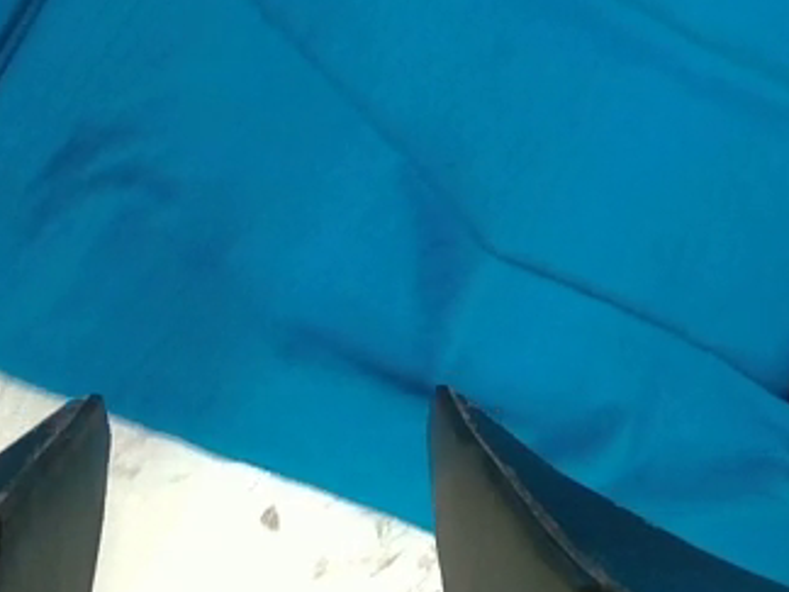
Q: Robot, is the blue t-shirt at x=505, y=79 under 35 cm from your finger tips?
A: yes
